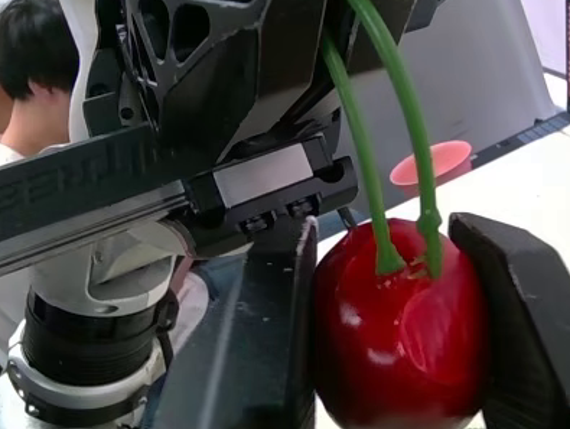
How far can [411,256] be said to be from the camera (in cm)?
7.6

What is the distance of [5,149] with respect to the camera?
91.9 cm

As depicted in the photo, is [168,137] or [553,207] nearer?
[168,137]

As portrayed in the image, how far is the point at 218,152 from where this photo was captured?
96mm

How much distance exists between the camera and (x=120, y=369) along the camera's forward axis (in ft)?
0.895

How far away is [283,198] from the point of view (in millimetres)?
109

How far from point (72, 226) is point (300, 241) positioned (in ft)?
0.148

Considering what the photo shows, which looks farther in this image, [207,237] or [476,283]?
[207,237]

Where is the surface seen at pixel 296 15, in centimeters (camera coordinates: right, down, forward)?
(0.1, -2.3, 6.4)

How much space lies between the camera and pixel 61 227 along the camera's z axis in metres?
0.103

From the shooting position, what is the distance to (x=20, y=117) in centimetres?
90.4

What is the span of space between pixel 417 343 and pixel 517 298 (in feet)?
0.044

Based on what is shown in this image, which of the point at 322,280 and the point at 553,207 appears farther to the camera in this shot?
the point at 553,207

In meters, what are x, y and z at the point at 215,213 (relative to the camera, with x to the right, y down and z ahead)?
(-0.013, 0.000, 0.108)

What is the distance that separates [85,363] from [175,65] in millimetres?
214

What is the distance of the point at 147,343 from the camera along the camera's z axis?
0.904ft

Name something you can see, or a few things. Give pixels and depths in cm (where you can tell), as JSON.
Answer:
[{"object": "green stem", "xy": [410, 109]}, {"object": "red cherry", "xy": [396, 331], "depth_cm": 7.0}]

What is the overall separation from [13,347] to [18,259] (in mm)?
198
